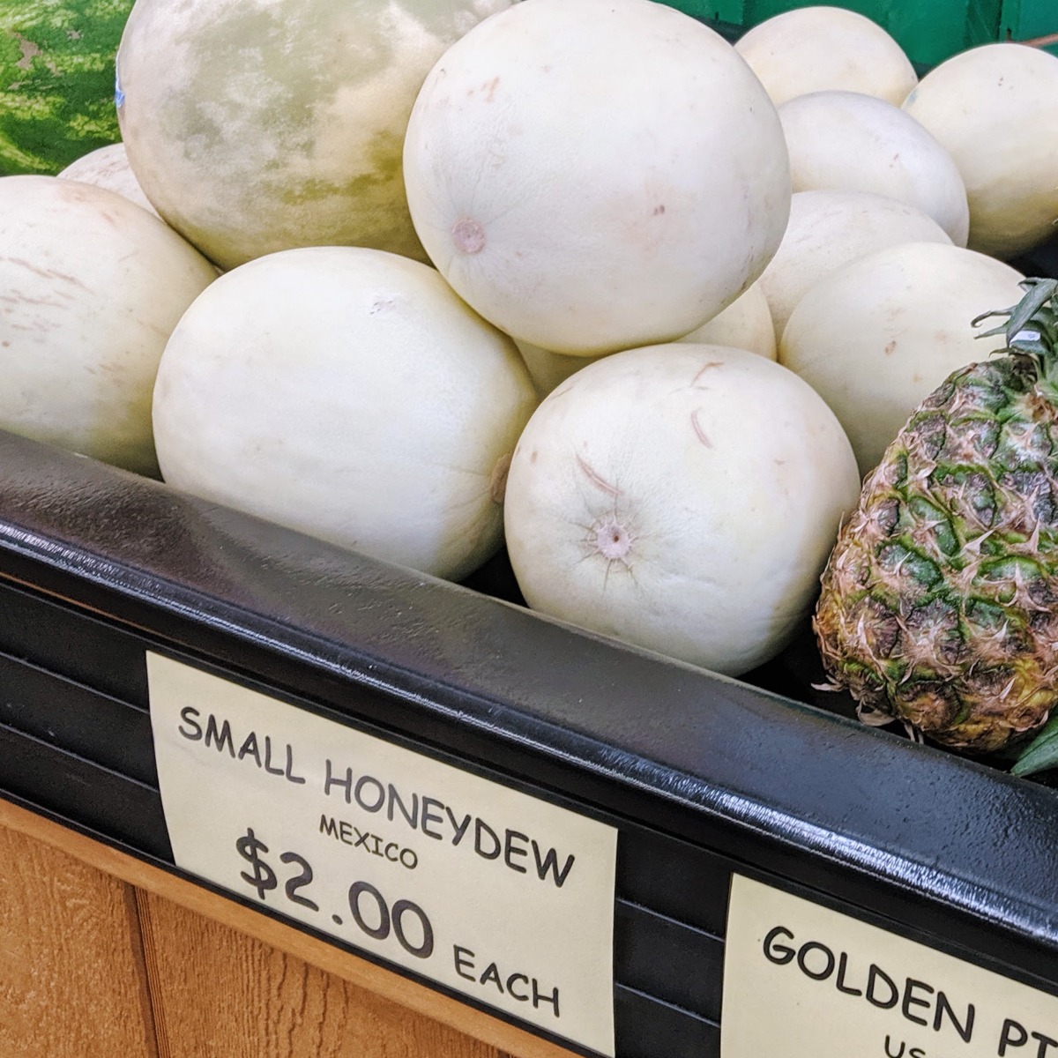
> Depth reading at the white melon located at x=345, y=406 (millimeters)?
roughly 779 mm
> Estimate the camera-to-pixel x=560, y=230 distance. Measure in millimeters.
roughly 753 mm
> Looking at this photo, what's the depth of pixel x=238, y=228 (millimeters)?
roughly 867 mm
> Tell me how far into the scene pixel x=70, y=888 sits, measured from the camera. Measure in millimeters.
roughly 829 mm
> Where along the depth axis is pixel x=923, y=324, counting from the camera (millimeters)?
roughly 831 mm
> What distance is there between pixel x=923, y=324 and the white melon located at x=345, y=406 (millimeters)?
roughly 265 mm
